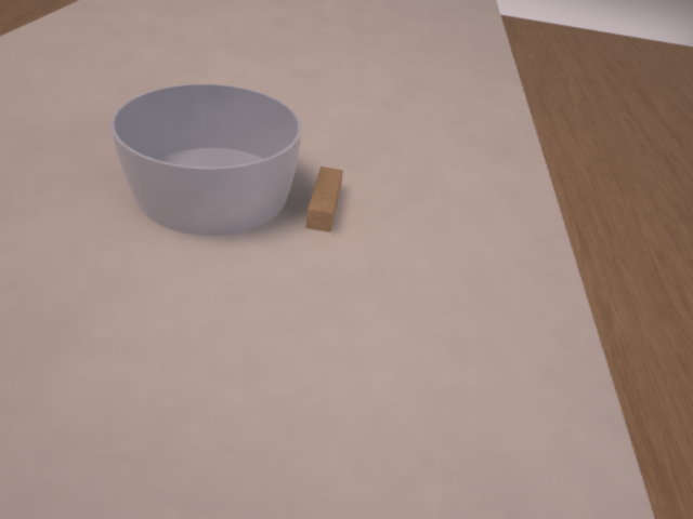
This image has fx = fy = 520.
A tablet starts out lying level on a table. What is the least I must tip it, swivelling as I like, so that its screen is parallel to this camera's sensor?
50 deg.
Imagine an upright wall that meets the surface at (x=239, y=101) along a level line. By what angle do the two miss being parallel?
3 deg.
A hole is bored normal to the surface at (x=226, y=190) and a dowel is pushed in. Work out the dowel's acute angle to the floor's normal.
85 deg.
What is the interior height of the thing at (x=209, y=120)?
2.3 inches.
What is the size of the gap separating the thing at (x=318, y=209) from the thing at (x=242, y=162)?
0.7 inches.
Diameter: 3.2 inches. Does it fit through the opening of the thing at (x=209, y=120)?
Yes.
